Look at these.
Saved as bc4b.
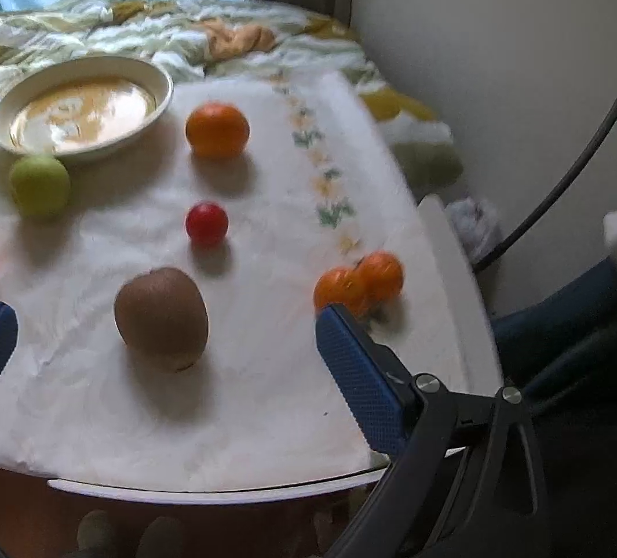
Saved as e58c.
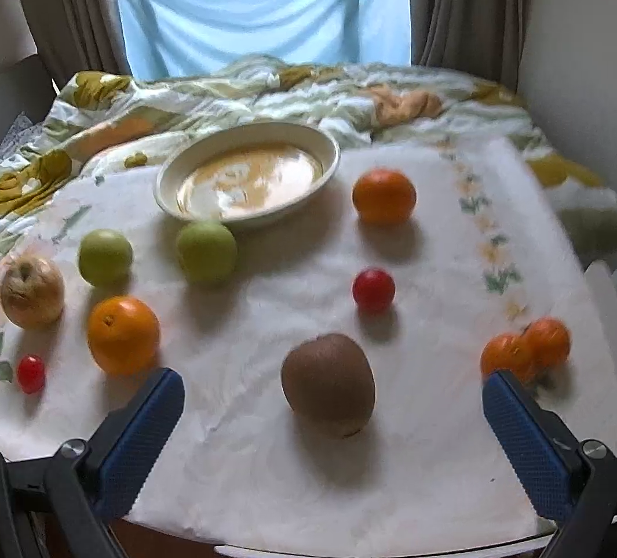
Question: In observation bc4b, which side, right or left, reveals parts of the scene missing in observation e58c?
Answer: right

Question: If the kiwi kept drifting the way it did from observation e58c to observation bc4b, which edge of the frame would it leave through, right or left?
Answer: left

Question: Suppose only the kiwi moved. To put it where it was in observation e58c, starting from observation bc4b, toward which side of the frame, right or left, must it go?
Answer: right

